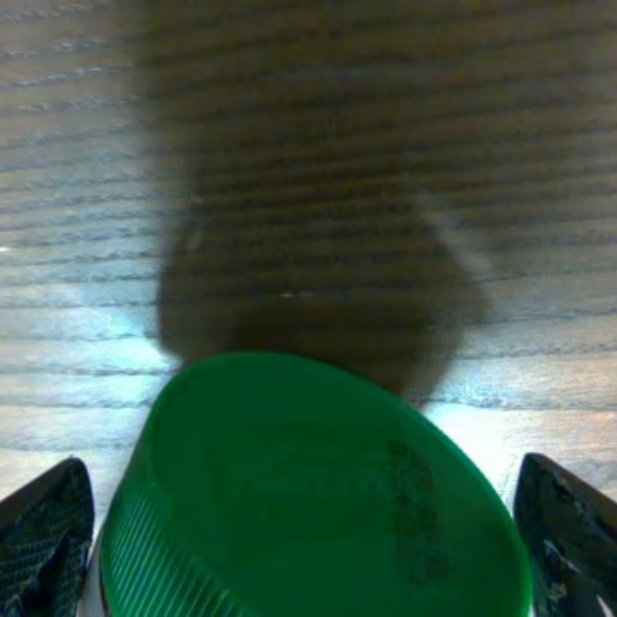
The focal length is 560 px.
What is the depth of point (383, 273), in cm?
11.2
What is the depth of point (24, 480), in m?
0.138
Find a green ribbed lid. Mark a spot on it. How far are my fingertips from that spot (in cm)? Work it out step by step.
Where the fingertips would meet: at (293, 509), depth ~ 9.5 cm
Green ribbed lid: at (305, 506), depth ~ 8.4 cm
Forward = object depth - fingertip depth = 8.4 - 9.5 = -1.1 cm
Right of the fingertips ~ 0.2 cm
Down from the fingertips ~ -0.4 cm
Distance = sqrt(forward**2 + right**2 + down**2) = sqrt((-1.1)**2 + 0.2**2 + (-0.4)**2) = 1.2 cm
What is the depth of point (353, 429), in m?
0.097
